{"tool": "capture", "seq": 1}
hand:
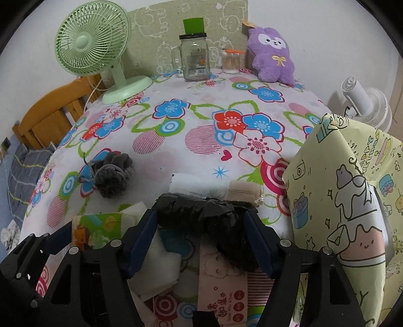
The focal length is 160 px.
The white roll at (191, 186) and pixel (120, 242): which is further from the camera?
the white roll at (191, 186)
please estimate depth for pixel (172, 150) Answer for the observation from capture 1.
0.207 m
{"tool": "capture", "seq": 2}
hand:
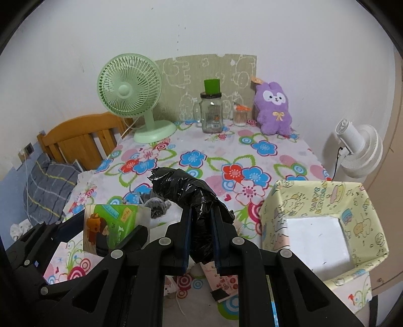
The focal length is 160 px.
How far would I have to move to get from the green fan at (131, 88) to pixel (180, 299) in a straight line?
0.488 m
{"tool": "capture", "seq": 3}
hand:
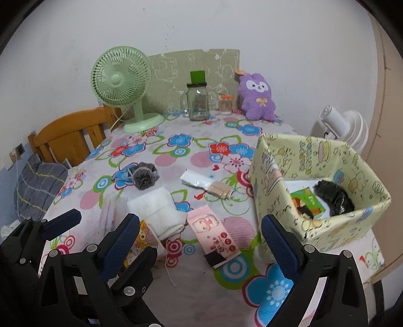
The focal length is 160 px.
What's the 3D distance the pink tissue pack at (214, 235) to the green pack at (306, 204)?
0.137 m
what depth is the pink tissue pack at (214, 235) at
0.188 m
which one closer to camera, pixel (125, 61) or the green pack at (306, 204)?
the green pack at (306, 204)
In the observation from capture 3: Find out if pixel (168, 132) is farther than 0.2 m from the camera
yes
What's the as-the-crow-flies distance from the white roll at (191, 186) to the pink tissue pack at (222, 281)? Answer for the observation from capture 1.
0.094 m
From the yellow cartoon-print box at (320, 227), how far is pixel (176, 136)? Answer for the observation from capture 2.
0.505 m
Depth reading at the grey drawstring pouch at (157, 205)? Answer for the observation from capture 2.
0.269 m
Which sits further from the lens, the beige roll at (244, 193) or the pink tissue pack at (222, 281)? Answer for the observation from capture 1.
the beige roll
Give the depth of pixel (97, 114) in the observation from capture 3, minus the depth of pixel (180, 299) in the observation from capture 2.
0.434 m
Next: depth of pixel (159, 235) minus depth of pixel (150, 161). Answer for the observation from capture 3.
-0.168 m
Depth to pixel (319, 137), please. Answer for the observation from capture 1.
0.084 m
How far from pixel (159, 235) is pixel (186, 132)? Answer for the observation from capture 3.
0.348 m
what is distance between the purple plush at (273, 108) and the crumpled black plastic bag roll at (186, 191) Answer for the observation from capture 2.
0.491 m
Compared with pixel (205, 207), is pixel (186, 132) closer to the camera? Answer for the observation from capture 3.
no
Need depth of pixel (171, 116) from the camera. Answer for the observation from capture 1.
0.261 m
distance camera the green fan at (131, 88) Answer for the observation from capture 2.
0.357 m
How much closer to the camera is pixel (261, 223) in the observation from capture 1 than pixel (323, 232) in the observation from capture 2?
0.110 m
